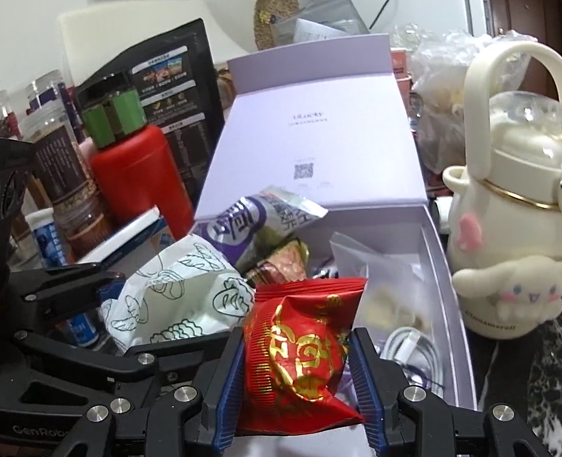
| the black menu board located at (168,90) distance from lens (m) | 0.371 |
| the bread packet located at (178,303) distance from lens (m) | 0.131 |
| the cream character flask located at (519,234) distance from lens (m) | 0.123 |
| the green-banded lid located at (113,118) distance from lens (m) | 0.282 |
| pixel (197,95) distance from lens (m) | 0.373 |
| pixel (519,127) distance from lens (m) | 0.116 |
